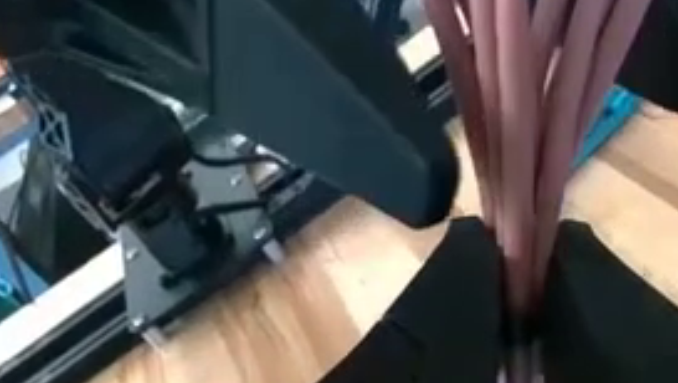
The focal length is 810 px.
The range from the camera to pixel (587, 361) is 0.073 metres.
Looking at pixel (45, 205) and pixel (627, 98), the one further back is pixel (45, 205).
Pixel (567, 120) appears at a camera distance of 0.090 metres.
